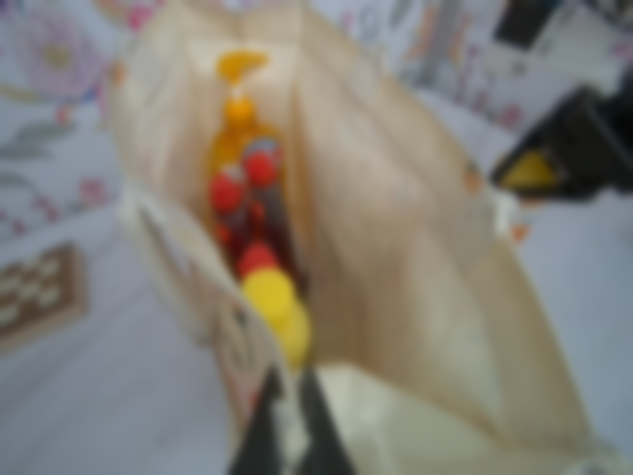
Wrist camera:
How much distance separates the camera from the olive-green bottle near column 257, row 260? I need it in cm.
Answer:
20
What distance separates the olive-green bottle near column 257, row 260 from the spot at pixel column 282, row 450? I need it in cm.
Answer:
14
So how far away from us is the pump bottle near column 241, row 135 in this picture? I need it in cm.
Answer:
28
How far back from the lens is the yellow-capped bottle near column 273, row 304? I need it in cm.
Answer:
13
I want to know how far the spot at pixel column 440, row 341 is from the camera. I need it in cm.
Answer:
16
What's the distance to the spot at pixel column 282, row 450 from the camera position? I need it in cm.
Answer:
6
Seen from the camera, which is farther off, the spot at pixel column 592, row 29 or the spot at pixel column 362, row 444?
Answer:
spot at pixel column 592, row 29
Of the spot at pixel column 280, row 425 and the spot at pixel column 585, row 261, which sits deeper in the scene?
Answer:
spot at pixel column 585, row 261
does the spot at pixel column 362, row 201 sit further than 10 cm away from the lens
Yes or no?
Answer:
yes
